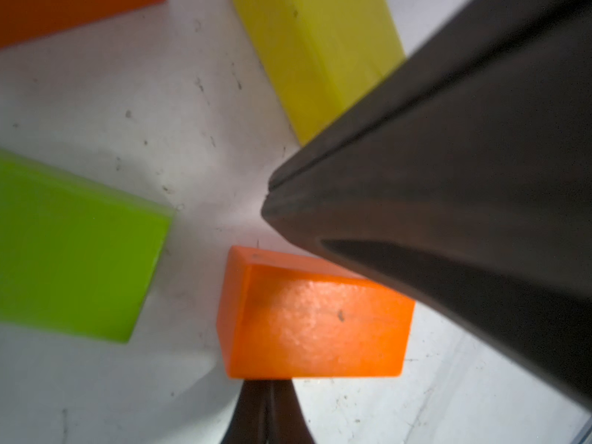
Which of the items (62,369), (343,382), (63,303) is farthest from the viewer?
(343,382)

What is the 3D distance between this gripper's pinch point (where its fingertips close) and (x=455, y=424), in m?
0.127

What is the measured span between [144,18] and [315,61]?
2.20 inches

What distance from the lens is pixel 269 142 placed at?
0.093 m

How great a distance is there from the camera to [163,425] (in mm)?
87

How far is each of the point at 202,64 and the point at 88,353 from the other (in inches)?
3.83

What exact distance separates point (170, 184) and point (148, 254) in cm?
3.4

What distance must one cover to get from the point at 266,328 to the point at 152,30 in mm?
92

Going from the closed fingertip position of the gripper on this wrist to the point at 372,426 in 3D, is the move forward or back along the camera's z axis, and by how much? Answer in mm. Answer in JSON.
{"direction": "forward", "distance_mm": 32}

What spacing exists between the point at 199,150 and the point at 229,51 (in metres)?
0.034

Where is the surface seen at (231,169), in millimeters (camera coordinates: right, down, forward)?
(-24, -18, 89)

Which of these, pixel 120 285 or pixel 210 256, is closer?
pixel 120 285

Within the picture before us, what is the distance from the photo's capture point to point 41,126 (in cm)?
6.5

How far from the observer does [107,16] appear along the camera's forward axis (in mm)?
68

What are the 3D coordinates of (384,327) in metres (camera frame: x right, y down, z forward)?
(0.027, 0.031, 0.083)

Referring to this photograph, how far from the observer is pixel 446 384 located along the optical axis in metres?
0.146

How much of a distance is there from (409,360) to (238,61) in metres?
0.148

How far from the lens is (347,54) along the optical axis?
0.240 feet

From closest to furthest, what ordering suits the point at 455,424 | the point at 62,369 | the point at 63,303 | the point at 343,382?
the point at 63,303 < the point at 62,369 < the point at 343,382 < the point at 455,424

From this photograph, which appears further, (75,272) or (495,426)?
(495,426)

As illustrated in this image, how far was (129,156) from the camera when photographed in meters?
0.075

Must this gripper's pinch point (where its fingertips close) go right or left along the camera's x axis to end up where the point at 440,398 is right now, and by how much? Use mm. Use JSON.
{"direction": "right", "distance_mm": 87}

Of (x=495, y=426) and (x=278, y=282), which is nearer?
(x=278, y=282)

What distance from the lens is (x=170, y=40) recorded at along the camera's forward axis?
0.251 feet

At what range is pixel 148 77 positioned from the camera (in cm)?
7.5

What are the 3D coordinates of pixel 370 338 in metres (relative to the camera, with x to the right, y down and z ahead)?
(0.022, 0.034, 0.081)

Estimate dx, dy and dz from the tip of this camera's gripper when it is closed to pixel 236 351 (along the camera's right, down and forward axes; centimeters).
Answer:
(-0.5, -1.8, -3.1)
